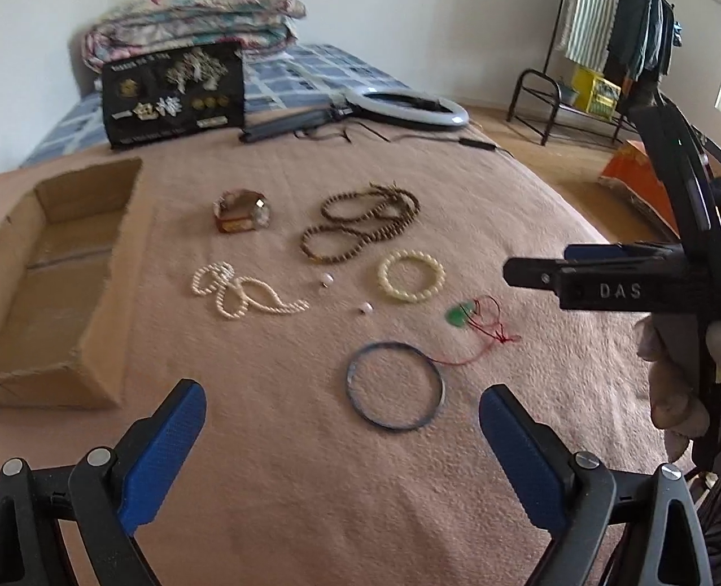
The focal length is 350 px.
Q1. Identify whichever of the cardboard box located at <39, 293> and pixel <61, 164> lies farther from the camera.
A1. pixel <61, 164>

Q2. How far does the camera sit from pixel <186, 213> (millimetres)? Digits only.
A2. 337

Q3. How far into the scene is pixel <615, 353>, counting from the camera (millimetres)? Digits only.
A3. 282

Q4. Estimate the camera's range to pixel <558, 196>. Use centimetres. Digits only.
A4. 49.0

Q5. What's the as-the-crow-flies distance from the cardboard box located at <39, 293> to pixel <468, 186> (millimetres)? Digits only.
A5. 529

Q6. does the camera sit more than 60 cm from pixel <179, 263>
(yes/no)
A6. No

